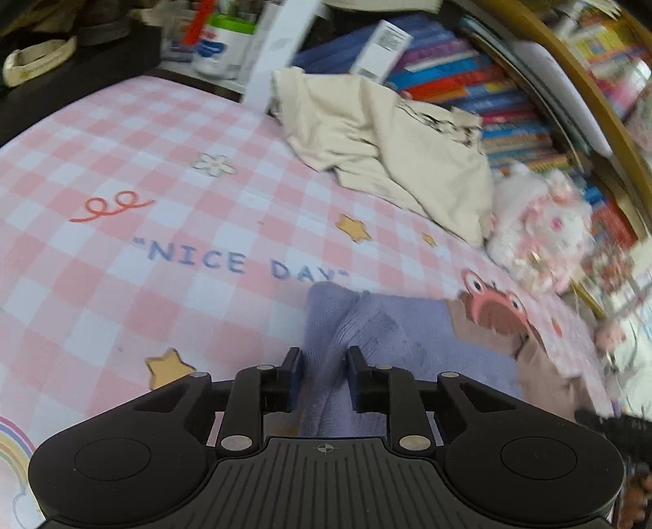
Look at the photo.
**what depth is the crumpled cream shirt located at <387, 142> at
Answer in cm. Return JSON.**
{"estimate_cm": 32.5}

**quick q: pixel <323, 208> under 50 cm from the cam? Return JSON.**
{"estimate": true}

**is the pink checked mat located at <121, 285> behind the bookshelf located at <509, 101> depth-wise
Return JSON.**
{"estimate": false}

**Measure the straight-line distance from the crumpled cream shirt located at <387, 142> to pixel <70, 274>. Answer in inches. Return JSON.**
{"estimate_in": 13.1}

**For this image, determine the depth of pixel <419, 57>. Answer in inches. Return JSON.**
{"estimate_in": 13.1}

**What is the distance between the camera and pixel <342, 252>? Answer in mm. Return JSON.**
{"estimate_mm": 245}

